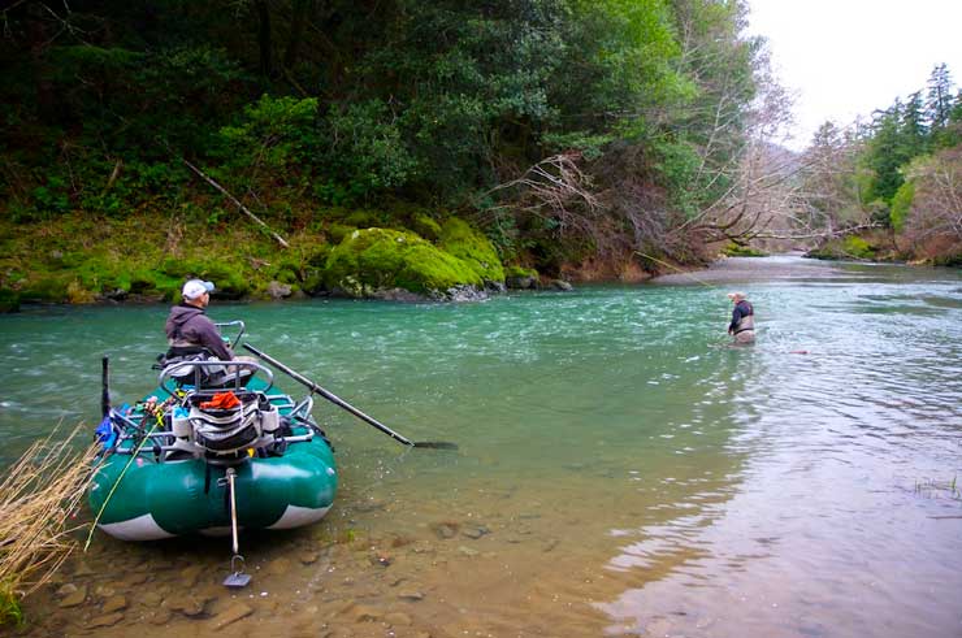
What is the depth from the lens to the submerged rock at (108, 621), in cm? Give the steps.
Opposite edges: (88, 625), (123, 616)
Physical size across the view ~ 19.7 cm
Size in the image = sqrt((123 - 88)**2 + (625 - 616)**2) = 36 px
Focal length ~ 660 px
Depth = focal length * physical size / size in the image = 660 * 19.7 / 36 = 361.2 cm
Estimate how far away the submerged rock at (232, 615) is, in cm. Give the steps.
Opposite edges: (210, 628), (252, 607)
Physical size across the view ~ 25.7 cm
Size in the image = sqrt((252 - 210)**2 + (628 - 607)**2) = 47 px
Depth = focal length * physical size / size in the image = 660 * 25.7 / 47 = 360.9 cm
